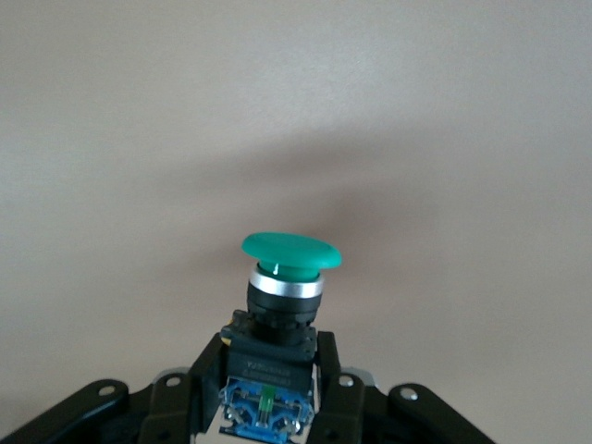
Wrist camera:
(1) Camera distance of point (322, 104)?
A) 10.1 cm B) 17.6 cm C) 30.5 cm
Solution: C
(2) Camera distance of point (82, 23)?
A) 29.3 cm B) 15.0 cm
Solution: A
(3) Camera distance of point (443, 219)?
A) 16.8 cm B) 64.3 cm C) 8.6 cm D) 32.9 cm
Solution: D
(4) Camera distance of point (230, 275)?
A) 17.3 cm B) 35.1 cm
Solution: B
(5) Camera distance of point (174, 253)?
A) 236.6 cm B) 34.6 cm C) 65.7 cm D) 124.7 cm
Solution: B
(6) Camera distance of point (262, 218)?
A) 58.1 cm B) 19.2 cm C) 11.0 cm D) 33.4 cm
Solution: D
